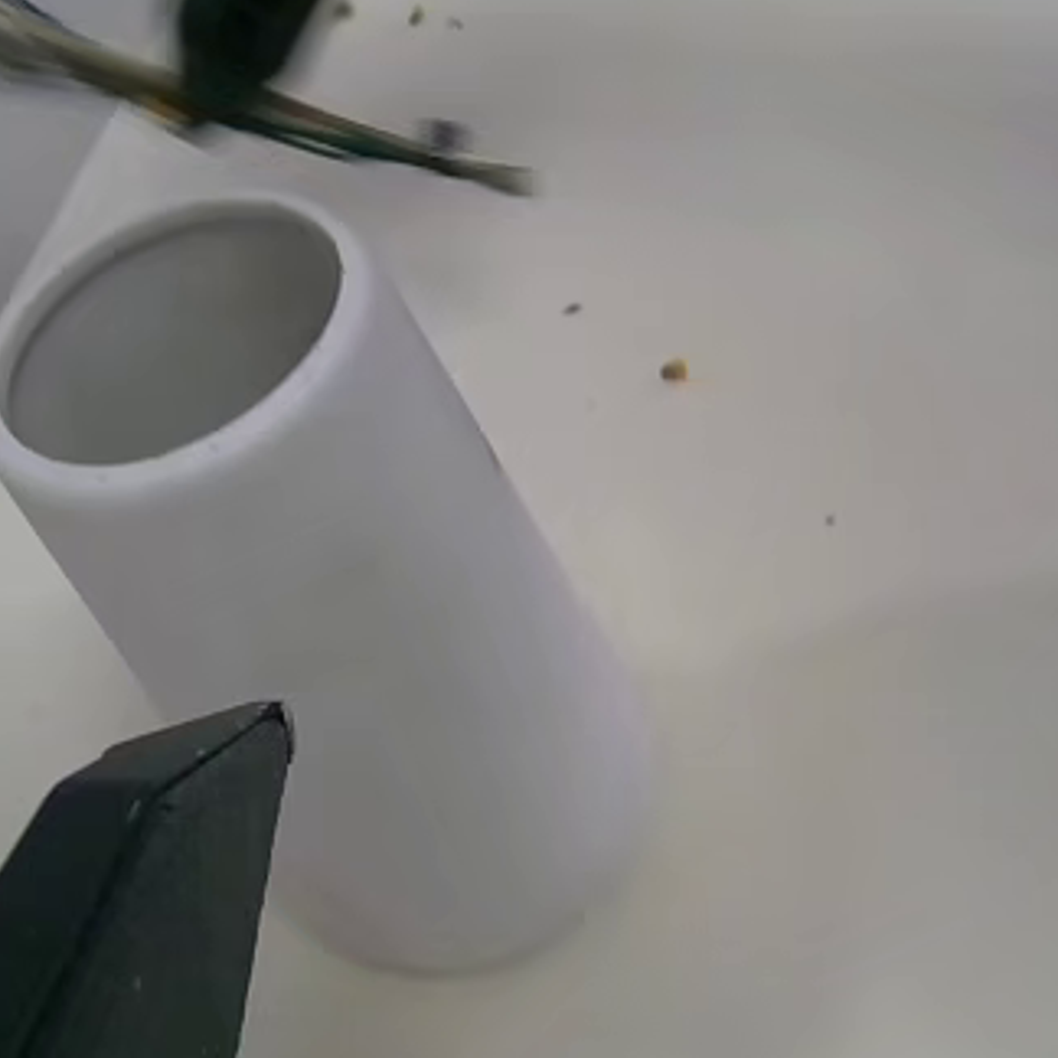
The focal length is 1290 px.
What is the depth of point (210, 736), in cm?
9.0
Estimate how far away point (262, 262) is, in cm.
18.4
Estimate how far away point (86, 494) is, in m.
0.16
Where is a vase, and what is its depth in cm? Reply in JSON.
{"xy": [311, 560], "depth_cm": 17.2}
